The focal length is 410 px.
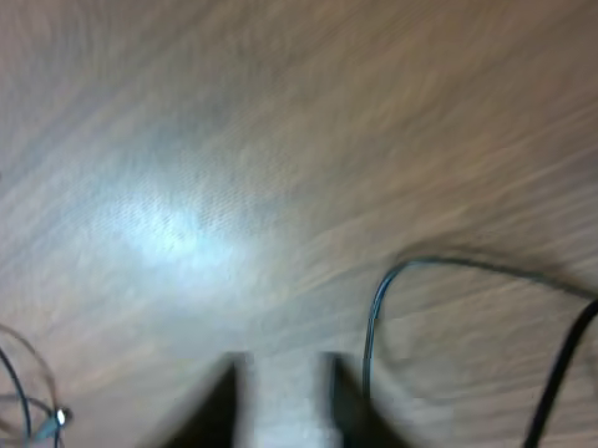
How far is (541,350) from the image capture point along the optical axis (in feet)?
0.578

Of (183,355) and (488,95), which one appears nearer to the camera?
(488,95)

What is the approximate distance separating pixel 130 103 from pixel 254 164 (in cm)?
8.1

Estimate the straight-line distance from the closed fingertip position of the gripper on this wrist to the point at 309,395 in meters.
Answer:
0.145

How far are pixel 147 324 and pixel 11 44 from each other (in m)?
0.190

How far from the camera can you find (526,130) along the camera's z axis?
15.7 cm

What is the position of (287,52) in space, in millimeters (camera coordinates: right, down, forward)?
(-5, -77, 182)

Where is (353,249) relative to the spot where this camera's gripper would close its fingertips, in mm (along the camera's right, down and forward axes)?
(28, -22, 100)

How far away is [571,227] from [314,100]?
0.387ft

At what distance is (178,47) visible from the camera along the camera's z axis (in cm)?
20.0

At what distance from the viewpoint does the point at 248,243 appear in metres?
0.215

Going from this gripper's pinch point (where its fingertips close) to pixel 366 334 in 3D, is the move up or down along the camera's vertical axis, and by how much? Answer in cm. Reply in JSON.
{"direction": "down", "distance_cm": 2.1}

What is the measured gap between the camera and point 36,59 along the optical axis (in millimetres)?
233

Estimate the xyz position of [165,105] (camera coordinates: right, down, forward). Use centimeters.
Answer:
(-7.1, -6.3, 21.1)

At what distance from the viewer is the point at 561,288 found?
167mm

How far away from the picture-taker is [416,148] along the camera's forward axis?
0.173 m

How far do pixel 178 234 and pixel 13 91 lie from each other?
143mm

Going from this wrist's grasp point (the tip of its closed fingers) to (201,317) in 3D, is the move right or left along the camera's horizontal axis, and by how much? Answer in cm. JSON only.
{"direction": "left", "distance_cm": 5.6}

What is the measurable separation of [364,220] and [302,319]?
0.065 m

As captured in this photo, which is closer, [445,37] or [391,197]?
[445,37]

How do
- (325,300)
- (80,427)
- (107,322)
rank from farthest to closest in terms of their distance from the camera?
1. (80,427)
2. (107,322)
3. (325,300)

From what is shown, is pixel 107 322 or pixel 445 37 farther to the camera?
pixel 107 322

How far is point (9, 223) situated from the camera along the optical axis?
0.918 feet

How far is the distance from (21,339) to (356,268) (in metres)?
0.280

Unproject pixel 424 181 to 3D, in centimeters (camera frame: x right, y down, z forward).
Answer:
(5.4, -1.9, 17.6)

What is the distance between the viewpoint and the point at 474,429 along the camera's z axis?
0.645ft

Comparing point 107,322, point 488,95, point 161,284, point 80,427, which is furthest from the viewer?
point 80,427
